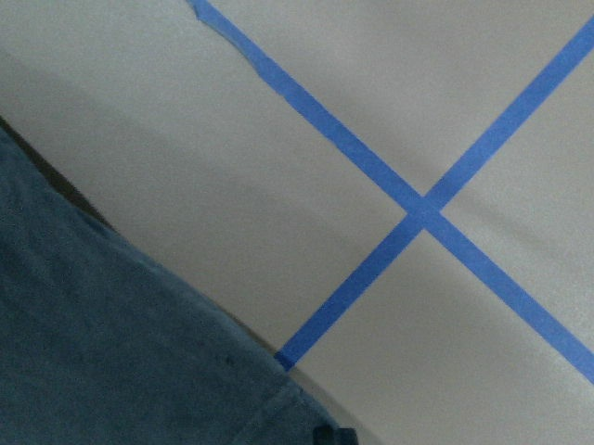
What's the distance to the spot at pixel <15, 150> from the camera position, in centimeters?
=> 20.7 centimeters
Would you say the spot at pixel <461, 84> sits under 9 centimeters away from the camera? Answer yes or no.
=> no
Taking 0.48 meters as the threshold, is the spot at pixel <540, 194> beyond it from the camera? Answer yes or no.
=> no
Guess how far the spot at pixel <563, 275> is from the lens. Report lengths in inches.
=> 7.7 inches
